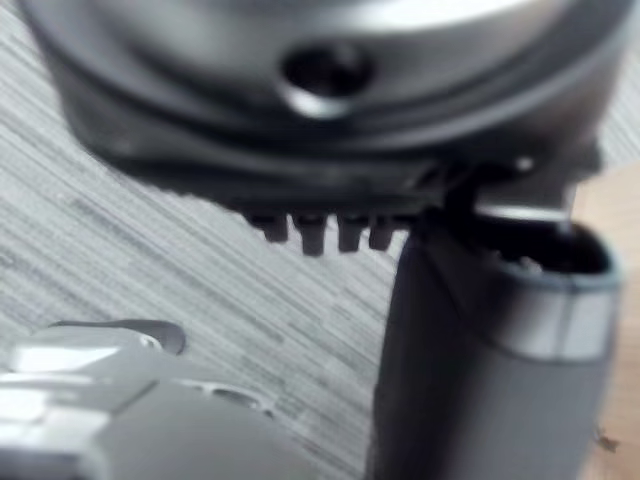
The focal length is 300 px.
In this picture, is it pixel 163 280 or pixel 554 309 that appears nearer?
pixel 554 309

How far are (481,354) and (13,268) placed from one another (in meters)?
0.661

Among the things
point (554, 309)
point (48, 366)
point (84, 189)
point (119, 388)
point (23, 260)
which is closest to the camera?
point (554, 309)

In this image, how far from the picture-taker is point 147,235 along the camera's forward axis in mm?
533

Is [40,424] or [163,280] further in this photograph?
[163,280]

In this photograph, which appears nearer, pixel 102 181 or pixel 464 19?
pixel 464 19

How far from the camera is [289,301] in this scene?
0.618 metres

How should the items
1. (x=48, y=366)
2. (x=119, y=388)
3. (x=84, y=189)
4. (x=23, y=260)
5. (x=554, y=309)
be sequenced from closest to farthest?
1. (x=554, y=309)
2. (x=119, y=388)
3. (x=48, y=366)
4. (x=23, y=260)
5. (x=84, y=189)

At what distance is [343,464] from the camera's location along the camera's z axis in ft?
2.010

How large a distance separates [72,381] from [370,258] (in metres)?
0.653

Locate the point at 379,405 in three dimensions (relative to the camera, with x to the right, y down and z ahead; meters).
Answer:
(0.009, 0.030, 0.061)

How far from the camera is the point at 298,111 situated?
44 millimetres

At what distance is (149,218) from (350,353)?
478 mm

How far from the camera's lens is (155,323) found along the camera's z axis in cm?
51.8

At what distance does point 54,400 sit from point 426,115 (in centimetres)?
9.4

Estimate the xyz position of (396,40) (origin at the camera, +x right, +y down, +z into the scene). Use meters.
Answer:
(0.008, -0.029, 0.040)

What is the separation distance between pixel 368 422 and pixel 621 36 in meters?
0.716

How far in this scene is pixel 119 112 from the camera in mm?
44

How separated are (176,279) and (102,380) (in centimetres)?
49.6

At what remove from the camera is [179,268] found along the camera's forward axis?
21.45 inches

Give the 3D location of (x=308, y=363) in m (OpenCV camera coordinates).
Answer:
(-0.053, 0.213, 0.614)

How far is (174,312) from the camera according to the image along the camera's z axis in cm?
53.1

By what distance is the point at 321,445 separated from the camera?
1.970 ft
